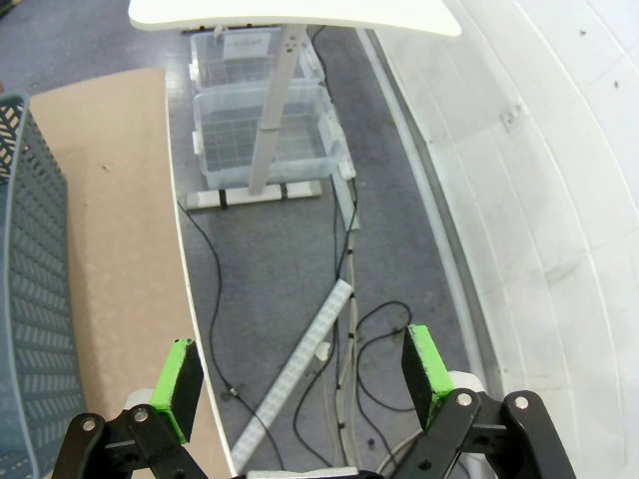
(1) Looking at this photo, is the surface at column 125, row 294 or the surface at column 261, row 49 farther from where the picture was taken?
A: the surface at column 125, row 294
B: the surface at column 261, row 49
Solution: B
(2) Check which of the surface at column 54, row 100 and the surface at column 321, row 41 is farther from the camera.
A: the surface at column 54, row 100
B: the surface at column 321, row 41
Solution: B
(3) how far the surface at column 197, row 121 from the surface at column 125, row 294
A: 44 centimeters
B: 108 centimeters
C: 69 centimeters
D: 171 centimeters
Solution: B
